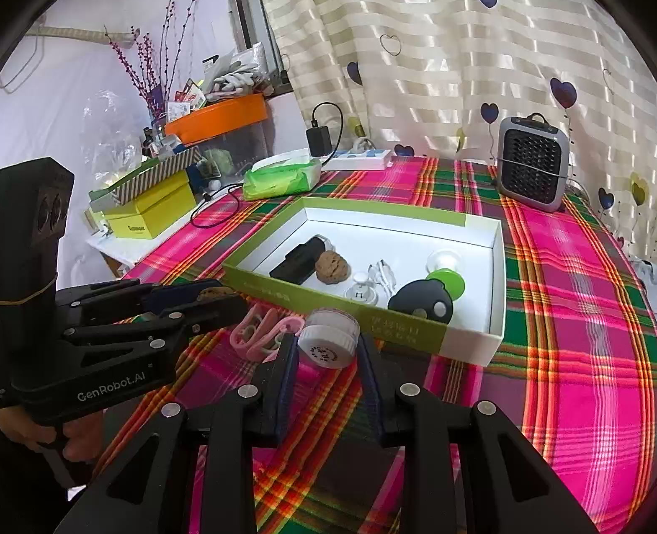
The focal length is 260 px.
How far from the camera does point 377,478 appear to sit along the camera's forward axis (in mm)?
104

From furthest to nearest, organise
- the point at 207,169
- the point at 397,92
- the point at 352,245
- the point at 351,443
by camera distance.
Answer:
the point at 207,169 → the point at 397,92 → the point at 352,245 → the point at 351,443

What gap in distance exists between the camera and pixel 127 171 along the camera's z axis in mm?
396

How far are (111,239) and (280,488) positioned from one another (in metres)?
0.772

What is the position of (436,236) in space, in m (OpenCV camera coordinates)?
(0.117, -0.034, 0.260)

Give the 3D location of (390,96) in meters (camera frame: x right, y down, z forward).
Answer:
(0.132, -0.359, 0.446)

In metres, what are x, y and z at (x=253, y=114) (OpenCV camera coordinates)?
(-0.186, -0.385, 0.547)

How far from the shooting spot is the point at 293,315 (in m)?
0.215

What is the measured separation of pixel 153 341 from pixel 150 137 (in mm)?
1112

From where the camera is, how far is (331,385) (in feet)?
0.524

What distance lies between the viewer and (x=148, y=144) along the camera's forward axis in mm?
774

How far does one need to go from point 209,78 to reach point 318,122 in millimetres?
297

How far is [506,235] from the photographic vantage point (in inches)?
10.03

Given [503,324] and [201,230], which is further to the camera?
[201,230]

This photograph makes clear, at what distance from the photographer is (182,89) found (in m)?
0.461

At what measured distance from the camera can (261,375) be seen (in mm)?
87

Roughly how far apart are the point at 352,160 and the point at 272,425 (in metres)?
0.504

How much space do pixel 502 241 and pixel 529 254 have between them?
7.5cm

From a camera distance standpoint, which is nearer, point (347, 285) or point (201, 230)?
point (347, 285)

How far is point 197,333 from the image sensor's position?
0.122 m

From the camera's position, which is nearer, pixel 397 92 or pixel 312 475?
pixel 312 475

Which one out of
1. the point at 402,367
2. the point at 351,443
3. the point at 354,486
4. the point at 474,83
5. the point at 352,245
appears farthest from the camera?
the point at 474,83

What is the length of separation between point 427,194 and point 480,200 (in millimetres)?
83
